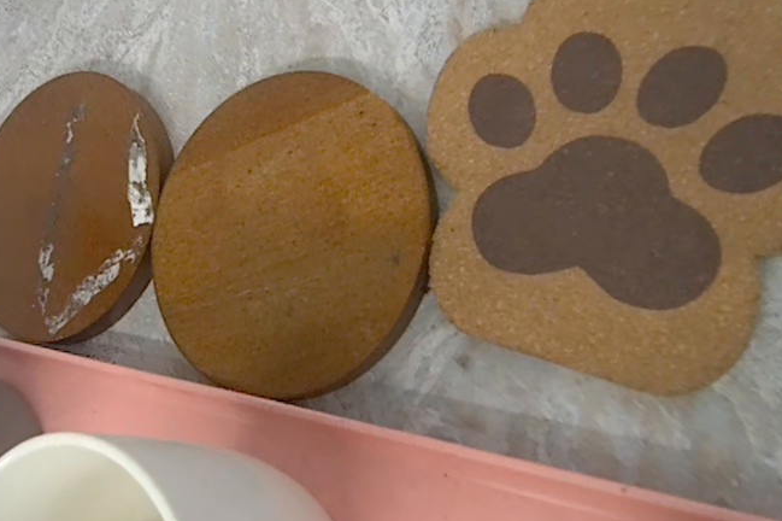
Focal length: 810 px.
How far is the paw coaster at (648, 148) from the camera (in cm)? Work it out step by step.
Real size ≈ 10.5 cm
Opposite edges: (471, 37), (766, 255)
Size in the image = √((766 - 471)² + (255 - 37)²) = 367 px
Depth = focal length · real size / size in the image = 810 · 10.5 / 367 = 23.2 cm
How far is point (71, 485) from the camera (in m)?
0.213
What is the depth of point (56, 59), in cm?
37.7
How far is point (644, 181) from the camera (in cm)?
22.9
